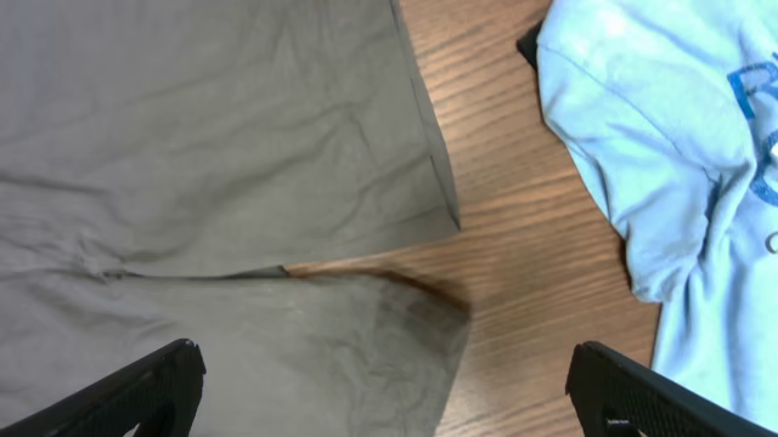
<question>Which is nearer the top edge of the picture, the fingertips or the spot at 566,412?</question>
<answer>The fingertips.</answer>
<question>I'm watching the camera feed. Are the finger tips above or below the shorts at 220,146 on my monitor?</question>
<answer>Below.</answer>
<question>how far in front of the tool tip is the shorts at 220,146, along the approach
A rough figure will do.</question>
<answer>About 23 centimetres.</answer>
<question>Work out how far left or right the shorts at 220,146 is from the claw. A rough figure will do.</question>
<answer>13 centimetres left.</answer>
